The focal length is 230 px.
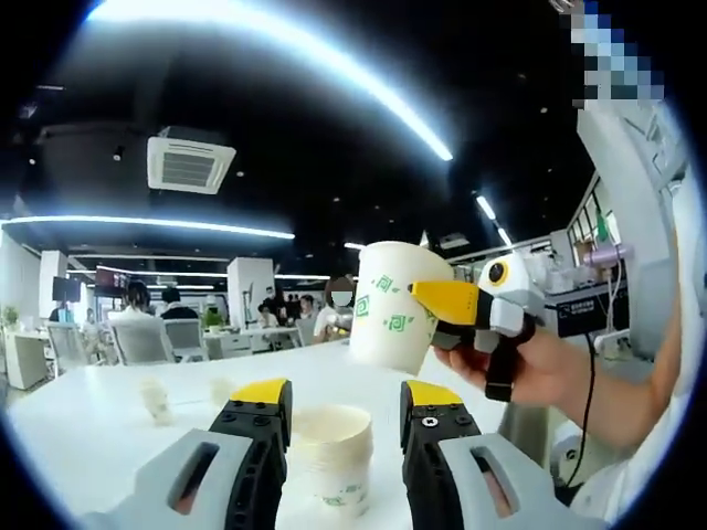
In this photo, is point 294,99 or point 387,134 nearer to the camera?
point 294,99

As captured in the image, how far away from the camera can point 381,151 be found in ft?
7.968

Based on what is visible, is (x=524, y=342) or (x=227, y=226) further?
(x=227, y=226)

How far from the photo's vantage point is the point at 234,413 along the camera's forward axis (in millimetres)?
61

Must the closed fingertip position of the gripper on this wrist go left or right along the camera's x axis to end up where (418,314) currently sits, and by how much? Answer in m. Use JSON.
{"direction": "right", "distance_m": 0.048}

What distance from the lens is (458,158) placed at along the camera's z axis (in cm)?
255.6

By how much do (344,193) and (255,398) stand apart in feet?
11.182

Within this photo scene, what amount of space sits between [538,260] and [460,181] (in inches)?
139.45

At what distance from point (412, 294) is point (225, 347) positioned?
272.0 cm

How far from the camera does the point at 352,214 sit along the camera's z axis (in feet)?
12.869

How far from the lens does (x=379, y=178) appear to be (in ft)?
9.740

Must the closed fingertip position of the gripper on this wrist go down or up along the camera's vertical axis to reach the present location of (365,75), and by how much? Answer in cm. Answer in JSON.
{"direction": "up", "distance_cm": 158.4}

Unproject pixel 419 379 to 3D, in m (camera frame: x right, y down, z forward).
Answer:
(0.174, 0.267, 0.551)

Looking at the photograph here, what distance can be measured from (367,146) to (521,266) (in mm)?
2558

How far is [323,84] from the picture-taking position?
1.430 meters

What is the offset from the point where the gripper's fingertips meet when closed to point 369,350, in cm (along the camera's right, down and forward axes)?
(1.5, 0.3, 3.8)

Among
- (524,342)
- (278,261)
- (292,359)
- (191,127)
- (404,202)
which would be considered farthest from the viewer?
(278,261)

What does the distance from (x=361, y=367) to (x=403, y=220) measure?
3950 millimetres

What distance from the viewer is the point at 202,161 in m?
1.733

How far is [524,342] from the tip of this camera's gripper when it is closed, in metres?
0.172

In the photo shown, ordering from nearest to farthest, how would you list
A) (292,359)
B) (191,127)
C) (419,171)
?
(292,359)
(191,127)
(419,171)

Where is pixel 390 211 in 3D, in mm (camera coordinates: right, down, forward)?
(661, -1135, 3915)

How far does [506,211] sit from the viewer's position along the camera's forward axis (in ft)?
13.271

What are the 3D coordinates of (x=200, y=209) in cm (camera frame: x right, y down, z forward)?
(-226.8, -101.1, 285.9)

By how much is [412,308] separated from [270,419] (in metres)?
0.118

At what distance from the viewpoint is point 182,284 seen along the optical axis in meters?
4.827

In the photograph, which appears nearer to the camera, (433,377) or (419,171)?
(433,377)
